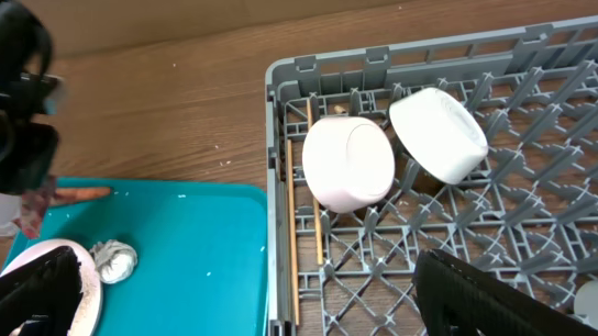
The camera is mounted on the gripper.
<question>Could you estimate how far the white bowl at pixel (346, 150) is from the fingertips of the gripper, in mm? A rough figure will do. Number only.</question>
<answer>307</answer>
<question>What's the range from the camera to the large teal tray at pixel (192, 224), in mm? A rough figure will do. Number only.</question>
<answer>518</answer>
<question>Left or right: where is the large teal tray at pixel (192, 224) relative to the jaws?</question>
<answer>left</answer>
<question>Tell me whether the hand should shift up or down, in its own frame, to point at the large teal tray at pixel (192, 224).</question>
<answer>down</answer>
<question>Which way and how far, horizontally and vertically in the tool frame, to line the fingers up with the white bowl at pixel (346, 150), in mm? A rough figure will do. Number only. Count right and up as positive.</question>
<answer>(105, -101)</answer>
